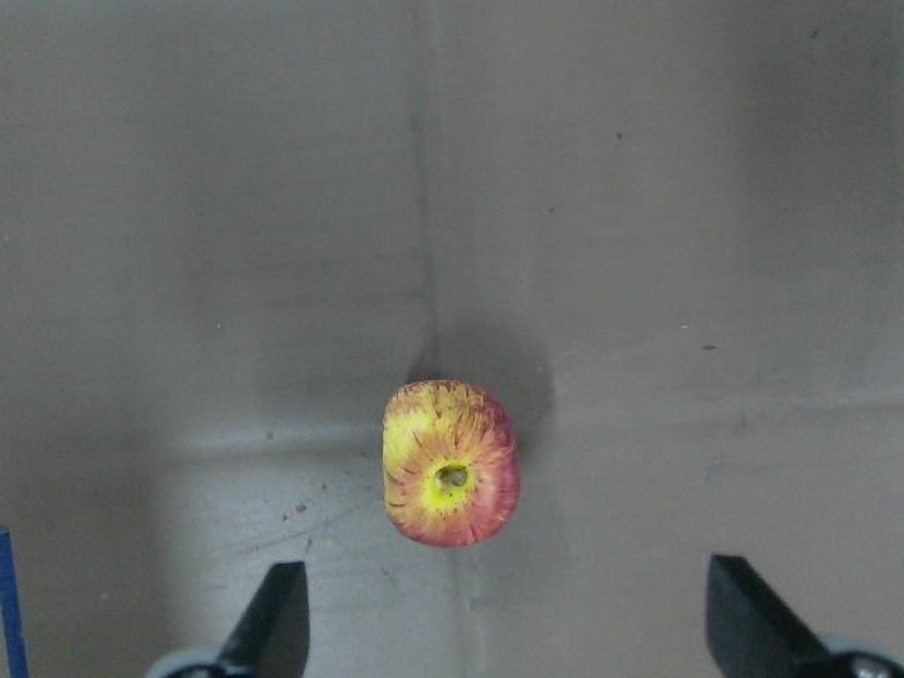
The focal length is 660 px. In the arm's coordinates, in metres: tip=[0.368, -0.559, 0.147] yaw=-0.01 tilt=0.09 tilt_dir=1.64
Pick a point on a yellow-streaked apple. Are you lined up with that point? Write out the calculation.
Yellow-streaked apple: pixel (449, 452)
Going straight down, the gripper lands at: (489, 483)
Gap right in the picture ≈ -0.016 m
Gap up in the picture ≈ 0.013 m
Picture right, in the arm's axes = (cos(yaw), sin(yaw)) = (cos(-0.01), sin(-0.01)) = (1.000, -0.010)
Picture up, in the arm's axes = (-sin(yaw), cos(yaw)) = (0.010, 1.000)
Move = gap right × picture right + gap up × picture up = -0.016 × (1.000, -0.010) + 0.013 × (0.010, 1.000) = (-0.016, 0.013) m
Target = tip + move = (0.368, -0.559) + (-0.016, 0.013) = (0.352, -0.546) m
Length of the move = √((-0.016)² + 0.013²) = 0.021 m
Lined up (within 0.02 m)? 0.021 ≥ 0.02, so no
